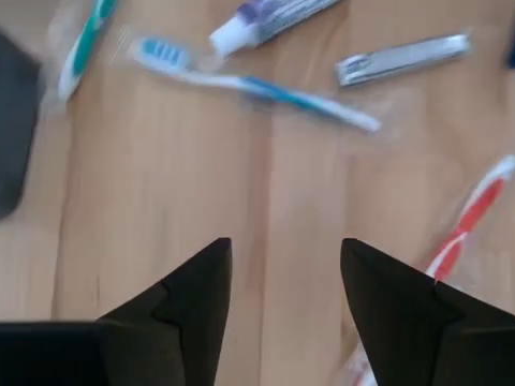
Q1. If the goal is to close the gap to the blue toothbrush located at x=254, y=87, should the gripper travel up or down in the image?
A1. up

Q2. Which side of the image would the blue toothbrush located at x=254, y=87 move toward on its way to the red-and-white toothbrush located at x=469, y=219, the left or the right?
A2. right

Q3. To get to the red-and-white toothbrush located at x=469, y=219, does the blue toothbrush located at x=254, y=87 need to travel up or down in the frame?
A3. down

